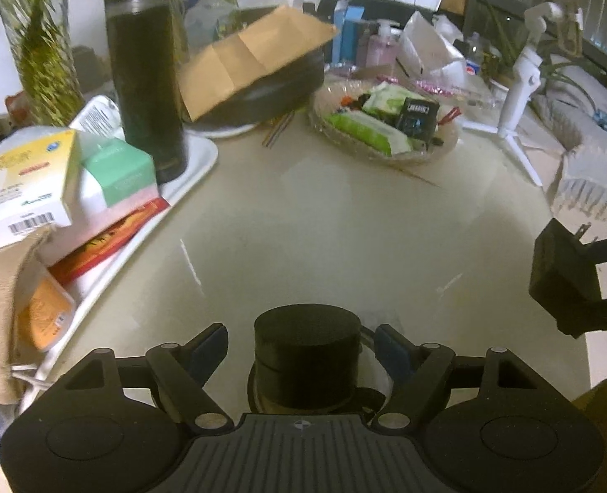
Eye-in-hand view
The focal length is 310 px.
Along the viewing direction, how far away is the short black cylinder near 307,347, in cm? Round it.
13 centimetres
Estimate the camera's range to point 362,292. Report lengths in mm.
239 millimetres
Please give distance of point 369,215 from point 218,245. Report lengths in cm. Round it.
15 centimetres
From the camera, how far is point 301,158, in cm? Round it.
36 centimetres
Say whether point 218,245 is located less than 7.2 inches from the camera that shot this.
nope
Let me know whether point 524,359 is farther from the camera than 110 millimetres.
yep
